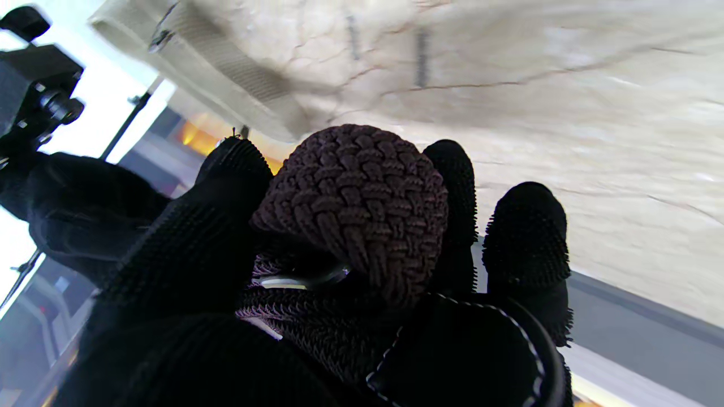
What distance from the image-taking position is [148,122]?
3.062ft

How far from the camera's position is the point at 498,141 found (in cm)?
24.3

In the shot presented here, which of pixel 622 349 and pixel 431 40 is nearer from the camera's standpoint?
pixel 431 40

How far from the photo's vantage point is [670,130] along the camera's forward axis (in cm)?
16.0

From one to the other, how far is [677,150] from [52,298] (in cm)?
119.7

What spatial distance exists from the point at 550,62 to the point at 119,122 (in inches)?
42.86

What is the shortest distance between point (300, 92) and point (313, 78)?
4.7 centimetres

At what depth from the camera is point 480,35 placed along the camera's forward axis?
0.168m

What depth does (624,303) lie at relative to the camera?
0.345 m

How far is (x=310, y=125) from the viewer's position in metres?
0.413

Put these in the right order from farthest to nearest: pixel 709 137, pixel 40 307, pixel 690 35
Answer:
pixel 40 307 > pixel 709 137 > pixel 690 35

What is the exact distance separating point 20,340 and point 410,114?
1120 millimetres

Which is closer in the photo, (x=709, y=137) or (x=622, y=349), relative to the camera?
(x=709, y=137)

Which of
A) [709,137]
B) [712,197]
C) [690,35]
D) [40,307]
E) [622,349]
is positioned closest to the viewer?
[690,35]

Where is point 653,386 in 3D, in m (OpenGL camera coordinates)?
(0.298, -0.171, -0.300)

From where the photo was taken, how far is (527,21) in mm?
148

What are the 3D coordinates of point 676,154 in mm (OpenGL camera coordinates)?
(181, 34, -170)

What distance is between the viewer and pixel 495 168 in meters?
0.282

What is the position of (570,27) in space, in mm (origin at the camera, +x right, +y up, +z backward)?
(100, 86, -140)

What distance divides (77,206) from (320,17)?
0.194 m

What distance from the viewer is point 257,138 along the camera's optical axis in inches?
25.02

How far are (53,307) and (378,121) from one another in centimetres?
99.5
